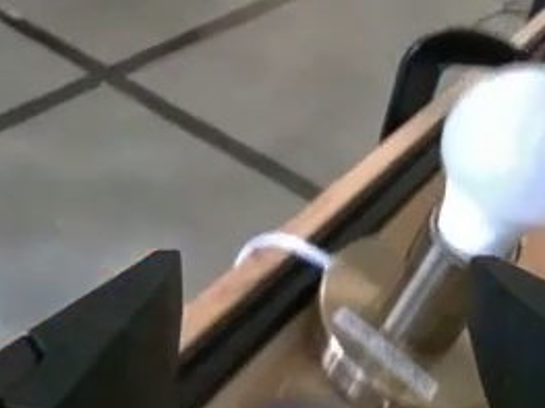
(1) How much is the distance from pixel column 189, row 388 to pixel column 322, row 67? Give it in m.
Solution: 2.05 metres
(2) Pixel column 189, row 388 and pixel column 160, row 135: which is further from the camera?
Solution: pixel column 160, row 135
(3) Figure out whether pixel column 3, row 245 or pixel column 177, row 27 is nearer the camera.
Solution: pixel column 3, row 245
